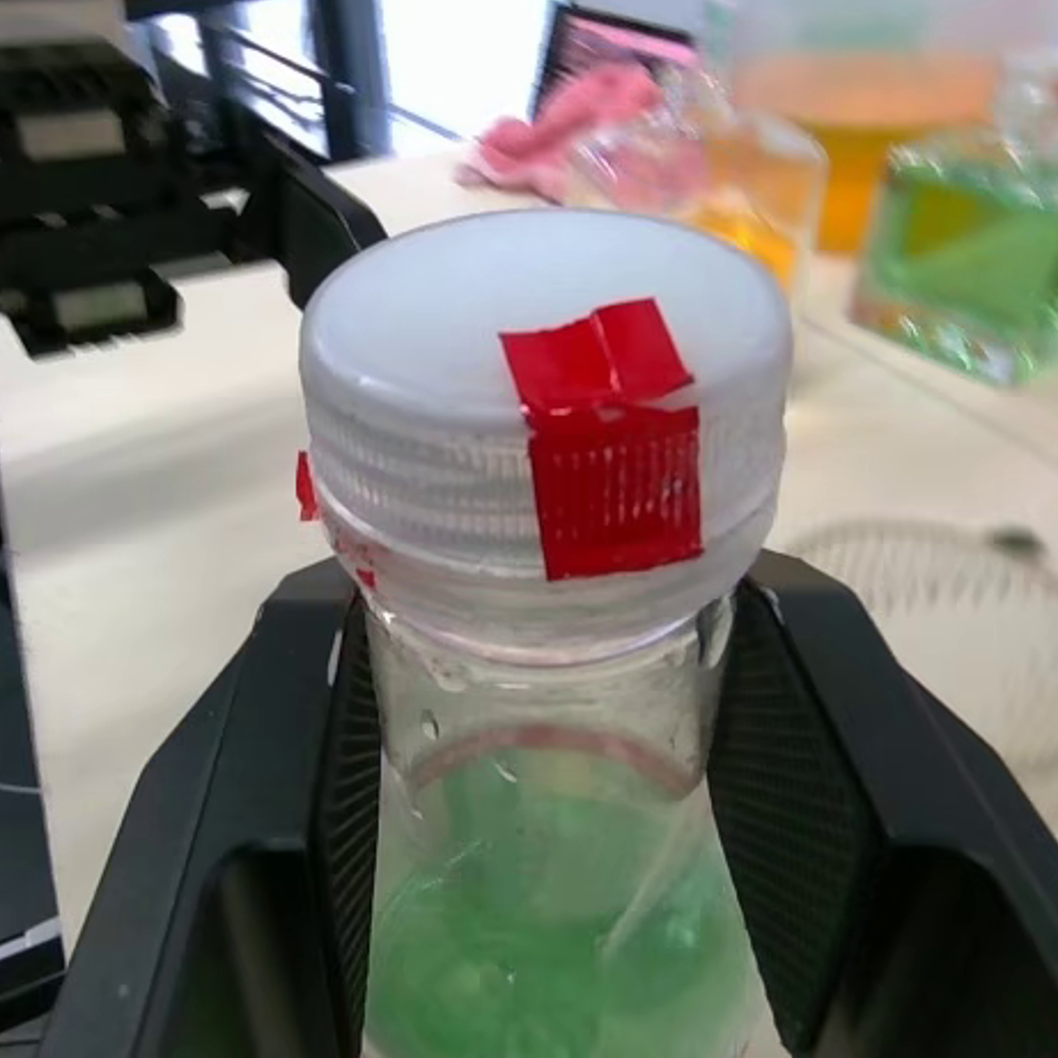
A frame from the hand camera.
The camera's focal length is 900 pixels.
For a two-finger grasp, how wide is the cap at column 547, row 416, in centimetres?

3.4 cm.

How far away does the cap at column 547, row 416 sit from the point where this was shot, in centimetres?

5.7 cm.

